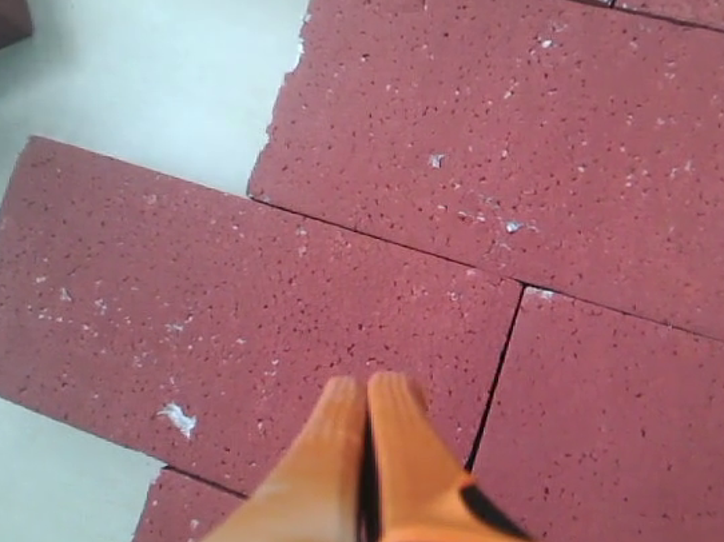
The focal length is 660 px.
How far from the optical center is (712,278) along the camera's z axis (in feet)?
0.83

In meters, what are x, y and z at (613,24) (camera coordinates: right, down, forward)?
(0.104, -0.101, 0.268)

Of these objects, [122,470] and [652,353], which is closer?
[652,353]

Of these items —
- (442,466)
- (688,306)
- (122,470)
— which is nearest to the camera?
(442,466)

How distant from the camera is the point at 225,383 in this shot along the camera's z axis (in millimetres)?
286

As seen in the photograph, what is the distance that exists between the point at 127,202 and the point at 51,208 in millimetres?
37

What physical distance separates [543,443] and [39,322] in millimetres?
226

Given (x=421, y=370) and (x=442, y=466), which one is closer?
(x=442, y=466)

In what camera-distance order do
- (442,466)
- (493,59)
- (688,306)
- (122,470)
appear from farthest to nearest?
(122,470) > (493,59) > (688,306) > (442,466)

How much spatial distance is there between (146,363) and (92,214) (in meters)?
0.07

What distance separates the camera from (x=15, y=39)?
14.60 inches

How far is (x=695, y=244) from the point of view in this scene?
25.5 centimetres

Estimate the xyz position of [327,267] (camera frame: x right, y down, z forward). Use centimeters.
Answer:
(-1.5, -0.1, 28.2)

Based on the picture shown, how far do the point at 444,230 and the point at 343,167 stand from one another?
52mm

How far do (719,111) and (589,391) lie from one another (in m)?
0.12

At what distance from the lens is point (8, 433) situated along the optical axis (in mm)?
355

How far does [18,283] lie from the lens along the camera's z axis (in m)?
0.31

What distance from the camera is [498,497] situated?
260 mm

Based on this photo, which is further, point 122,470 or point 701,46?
point 122,470

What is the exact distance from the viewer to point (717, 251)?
253 millimetres

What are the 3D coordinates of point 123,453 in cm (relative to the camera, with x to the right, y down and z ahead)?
(-12.1, 9.2, 34.3)

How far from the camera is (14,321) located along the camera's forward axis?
0.31 m

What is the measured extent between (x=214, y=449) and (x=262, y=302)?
0.213 ft
